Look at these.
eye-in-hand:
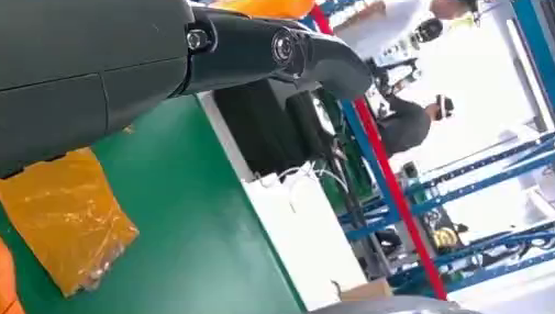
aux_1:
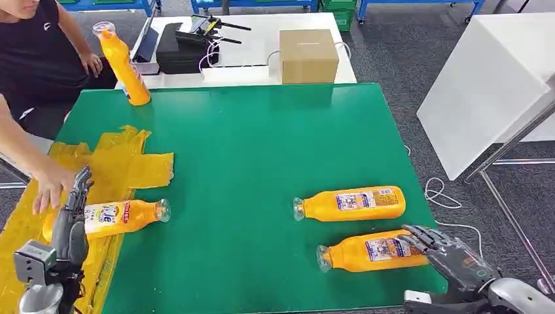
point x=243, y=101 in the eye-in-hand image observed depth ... 82 cm
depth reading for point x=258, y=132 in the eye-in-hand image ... 83 cm
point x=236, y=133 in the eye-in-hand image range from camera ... 84 cm
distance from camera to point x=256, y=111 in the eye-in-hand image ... 82 cm
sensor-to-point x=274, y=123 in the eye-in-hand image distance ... 83 cm
